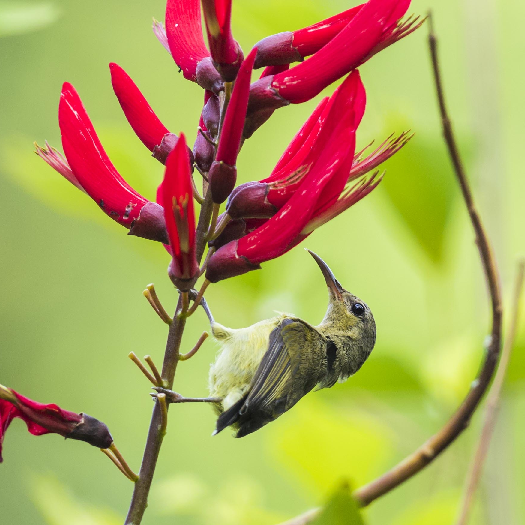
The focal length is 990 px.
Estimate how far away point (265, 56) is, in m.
0.241
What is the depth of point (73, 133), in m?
0.237
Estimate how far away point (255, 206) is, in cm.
23.2
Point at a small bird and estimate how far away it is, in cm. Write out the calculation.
Position in the image: (285, 359)
Opposite edges: (169, 400), (371, 312)
Span in the image = √((371 - 169)² + (400 - 312)²) = 220 px
True span ≈ 7.2 cm
Depth = focal length × true span / span in the image = 990 × 7.2 / 220 = 32.4 cm
